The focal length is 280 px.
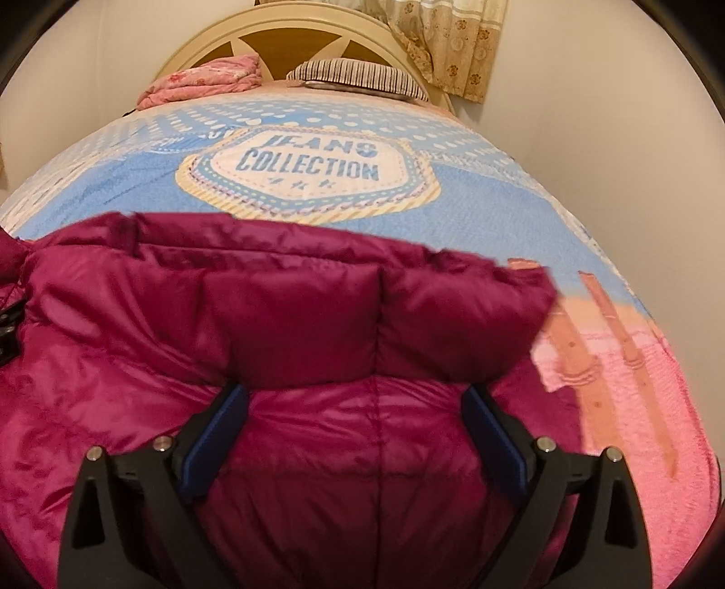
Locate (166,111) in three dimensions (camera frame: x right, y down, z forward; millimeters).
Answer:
(-617, -647, 574)

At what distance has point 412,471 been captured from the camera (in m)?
0.087

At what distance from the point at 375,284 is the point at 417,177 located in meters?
0.269

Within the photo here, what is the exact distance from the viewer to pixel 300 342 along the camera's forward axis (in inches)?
4.06

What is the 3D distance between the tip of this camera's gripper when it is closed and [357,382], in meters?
0.017

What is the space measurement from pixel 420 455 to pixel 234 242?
121mm

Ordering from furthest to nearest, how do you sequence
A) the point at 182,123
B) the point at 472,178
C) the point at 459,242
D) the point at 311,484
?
the point at 182,123 > the point at 472,178 > the point at 459,242 > the point at 311,484

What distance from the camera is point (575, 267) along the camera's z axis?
9.82 inches

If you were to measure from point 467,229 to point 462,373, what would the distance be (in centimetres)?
17.9

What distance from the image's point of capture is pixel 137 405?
8.7cm

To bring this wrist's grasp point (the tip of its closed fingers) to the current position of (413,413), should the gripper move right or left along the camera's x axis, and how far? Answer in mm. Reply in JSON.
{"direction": "right", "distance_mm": 23}

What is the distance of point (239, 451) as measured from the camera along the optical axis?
85mm

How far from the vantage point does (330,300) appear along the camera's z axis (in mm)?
99

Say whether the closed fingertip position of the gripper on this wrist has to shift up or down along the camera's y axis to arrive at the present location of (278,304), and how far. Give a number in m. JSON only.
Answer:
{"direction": "up", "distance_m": 0.038}

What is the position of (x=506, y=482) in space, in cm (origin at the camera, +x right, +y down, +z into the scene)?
(4.6, 5.3, 6.2)

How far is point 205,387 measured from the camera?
10.4cm

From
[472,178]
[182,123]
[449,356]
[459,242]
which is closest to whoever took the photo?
[449,356]

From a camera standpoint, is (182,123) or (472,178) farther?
(182,123)

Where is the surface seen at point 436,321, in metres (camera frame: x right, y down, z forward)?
(0.031, 0.005, 0.102)

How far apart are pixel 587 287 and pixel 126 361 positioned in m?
0.394

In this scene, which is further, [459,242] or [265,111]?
[265,111]

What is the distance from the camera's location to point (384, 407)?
10.5 cm

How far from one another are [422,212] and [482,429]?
0.212 metres

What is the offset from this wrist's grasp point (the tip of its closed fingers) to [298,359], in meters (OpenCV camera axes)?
(-0.023, -0.016, -0.024)

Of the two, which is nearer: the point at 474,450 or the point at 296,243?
the point at 474,450

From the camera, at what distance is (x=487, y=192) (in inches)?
13.02

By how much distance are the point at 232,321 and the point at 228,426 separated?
3.9 centimetres
